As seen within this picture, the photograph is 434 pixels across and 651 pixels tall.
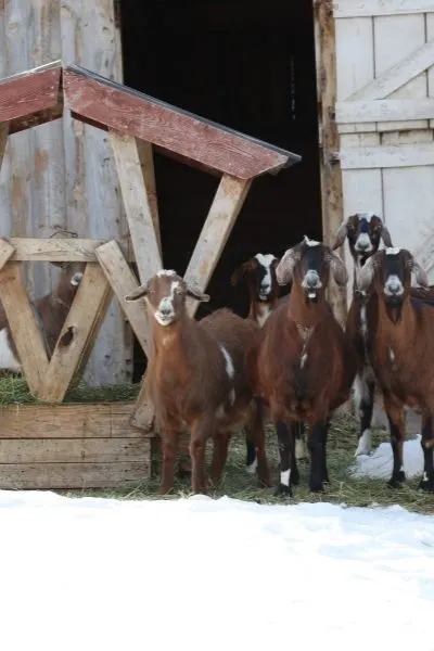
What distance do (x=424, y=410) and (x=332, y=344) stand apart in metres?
0.78

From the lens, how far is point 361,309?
1073 cm

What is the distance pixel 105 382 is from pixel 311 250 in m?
3.36

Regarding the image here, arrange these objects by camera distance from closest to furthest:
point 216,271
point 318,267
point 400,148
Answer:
point 318,267, point 400,148, point 216,271

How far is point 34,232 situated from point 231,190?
10.4ft

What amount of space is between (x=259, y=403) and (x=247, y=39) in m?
9.76

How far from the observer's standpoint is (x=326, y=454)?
10.5 m

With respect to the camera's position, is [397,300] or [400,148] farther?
[400,148]

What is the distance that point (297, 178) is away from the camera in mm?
18688

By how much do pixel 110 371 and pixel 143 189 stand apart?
111 inches

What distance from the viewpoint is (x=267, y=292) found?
37.8 feet

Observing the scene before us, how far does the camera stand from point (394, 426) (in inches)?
389

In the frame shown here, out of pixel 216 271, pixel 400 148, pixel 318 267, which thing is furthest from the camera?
pixel 216 271

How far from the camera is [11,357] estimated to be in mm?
11523

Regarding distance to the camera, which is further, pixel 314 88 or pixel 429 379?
pixel 314 88

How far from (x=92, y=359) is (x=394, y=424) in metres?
3.38

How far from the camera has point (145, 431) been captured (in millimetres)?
9883

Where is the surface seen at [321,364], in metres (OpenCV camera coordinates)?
(0.71, 0.26, 9.59)

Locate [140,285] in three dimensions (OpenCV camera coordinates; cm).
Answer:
(-52, -27, 974)

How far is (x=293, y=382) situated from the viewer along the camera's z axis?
9547 millimetres

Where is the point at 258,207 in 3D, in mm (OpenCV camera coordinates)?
(548, -1543, 18625)

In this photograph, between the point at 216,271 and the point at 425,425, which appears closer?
the point at 425,425

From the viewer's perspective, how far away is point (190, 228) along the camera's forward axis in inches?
739
